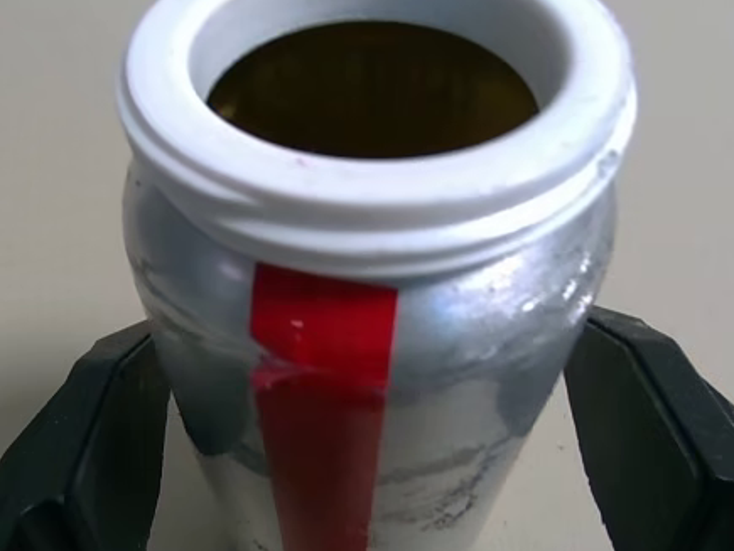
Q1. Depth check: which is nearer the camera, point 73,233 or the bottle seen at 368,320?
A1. the bottle seen at 368,320

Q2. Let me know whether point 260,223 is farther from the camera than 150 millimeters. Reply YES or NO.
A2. NO

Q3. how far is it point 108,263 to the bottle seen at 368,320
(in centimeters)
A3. roughly 14.5 centimeters

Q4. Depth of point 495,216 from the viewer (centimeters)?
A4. roughly 6.2 centimeters

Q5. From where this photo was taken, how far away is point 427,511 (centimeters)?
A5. roughly 9.5 centimeters

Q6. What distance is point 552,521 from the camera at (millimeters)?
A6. roughly 146 millimeters

